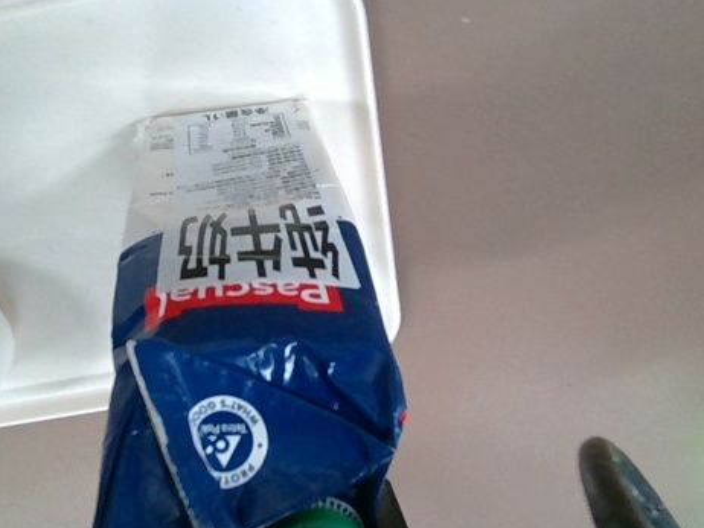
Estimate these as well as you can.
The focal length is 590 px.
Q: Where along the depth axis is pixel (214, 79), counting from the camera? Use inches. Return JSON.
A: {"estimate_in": 9.9}
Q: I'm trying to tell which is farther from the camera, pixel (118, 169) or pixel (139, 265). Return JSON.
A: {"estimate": "pixel (118, 169)"}
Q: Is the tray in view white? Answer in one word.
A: Yes
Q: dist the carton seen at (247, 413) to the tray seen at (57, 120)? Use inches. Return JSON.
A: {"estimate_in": 7.9}
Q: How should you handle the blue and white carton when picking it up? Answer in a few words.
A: Grip gently and keep it upright
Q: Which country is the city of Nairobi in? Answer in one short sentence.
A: Nairobi is in Kenya.
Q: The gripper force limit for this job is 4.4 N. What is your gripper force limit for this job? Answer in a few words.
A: 4.4 N
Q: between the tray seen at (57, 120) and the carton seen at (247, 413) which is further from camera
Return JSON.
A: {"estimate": "tray"}
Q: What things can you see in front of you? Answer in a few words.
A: A milk carton and a white tray
